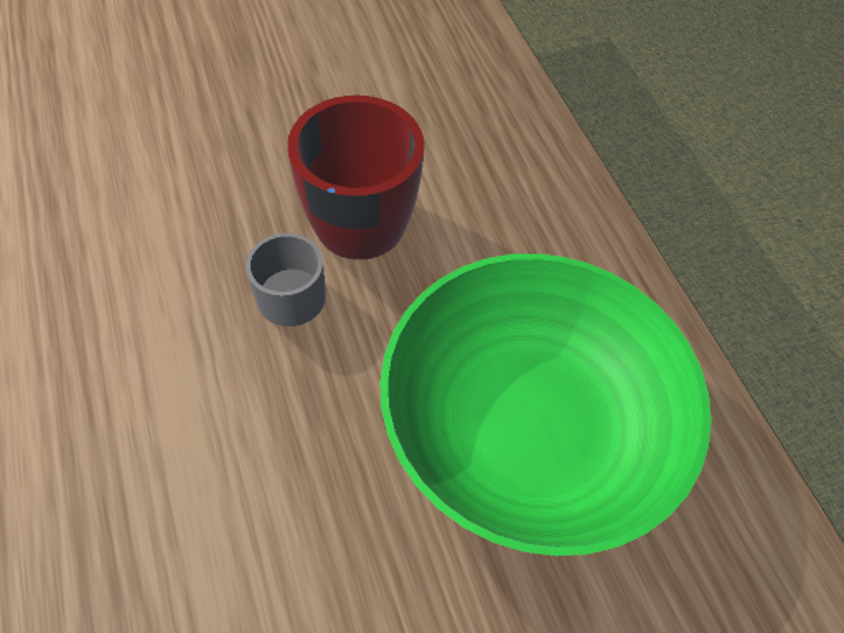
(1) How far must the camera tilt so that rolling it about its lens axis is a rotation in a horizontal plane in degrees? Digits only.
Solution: 31
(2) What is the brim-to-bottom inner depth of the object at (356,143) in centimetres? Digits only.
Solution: 5
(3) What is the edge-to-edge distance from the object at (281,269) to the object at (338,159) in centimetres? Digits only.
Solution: 1
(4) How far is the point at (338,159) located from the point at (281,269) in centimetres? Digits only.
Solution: 6
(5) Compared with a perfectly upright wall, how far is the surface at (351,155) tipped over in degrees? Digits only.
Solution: 8
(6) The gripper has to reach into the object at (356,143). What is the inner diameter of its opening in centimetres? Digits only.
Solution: 5
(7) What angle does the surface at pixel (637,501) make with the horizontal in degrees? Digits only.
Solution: 52
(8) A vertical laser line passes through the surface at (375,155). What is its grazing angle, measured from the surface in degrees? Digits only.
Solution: 8
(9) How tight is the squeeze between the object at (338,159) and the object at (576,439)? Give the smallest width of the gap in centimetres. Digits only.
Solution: 4
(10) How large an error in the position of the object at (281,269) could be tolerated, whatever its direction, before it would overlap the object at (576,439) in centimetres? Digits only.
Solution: 4
